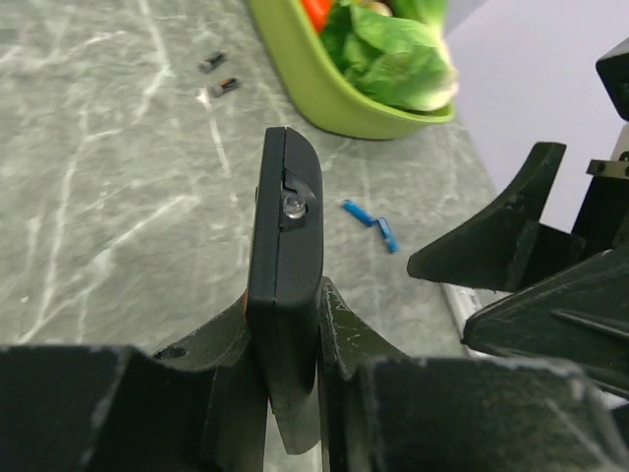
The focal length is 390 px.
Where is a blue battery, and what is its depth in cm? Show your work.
Pixel: (352, 208)
Endpoints: (344, 202), (373, 224)
Span in the image = √((373 − 344)² + (224 − 202)²) = 36 px
Actual span ≈ 4.3 cm
Distance = focal length × actual span / span in the image = 390 × 4.3 / 36 = 46.6 cm
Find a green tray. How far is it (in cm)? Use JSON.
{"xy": [328, 102], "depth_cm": 40.7}
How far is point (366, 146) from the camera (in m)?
0.512
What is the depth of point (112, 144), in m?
0.285
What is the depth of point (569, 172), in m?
0.694
